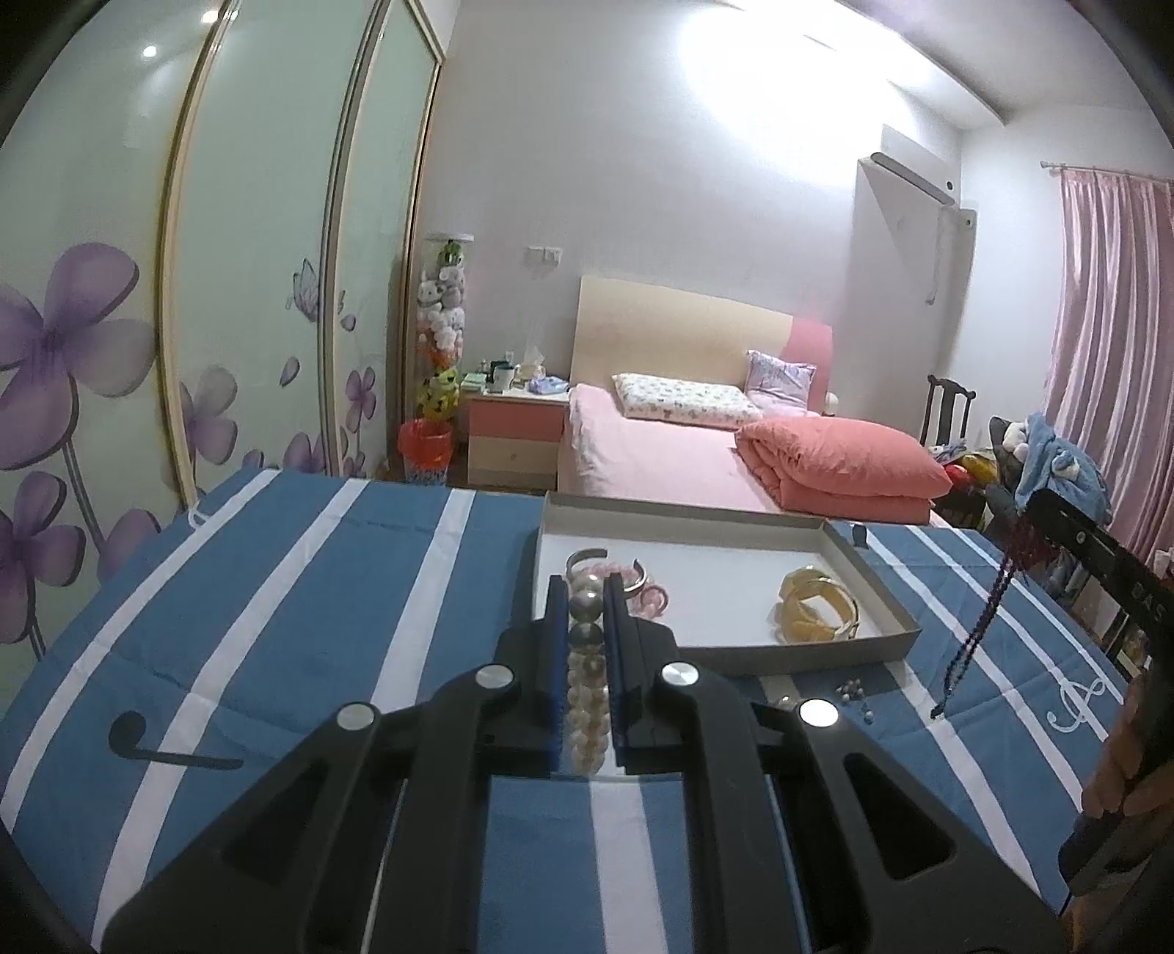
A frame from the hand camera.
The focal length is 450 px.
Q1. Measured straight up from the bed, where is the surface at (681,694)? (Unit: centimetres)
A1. 17.3 centimeters

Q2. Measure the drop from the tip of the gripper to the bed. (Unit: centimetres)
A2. 14.7 centimeters

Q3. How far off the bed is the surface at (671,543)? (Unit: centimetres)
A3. 0.0 centimeters

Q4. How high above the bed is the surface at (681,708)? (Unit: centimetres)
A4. 17.1 centimeters

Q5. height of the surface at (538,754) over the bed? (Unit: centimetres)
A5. 16.7 centimeters

